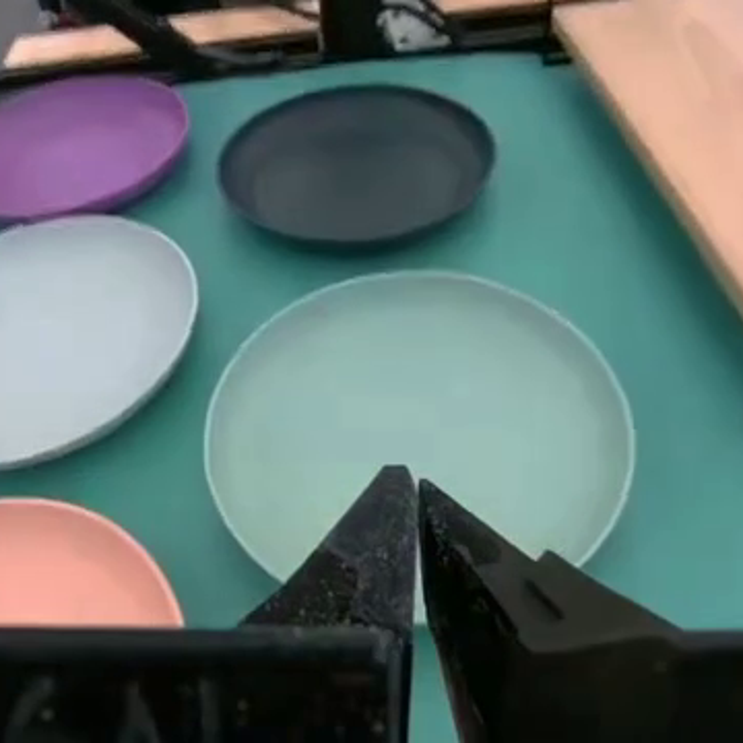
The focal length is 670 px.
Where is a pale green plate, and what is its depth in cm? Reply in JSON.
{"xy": [415, 370], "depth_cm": 35.4}
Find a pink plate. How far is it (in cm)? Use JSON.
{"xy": [13, 560], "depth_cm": 29.8}
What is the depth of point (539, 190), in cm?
45.1
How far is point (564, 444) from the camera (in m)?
0.315
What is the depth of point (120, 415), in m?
0.330
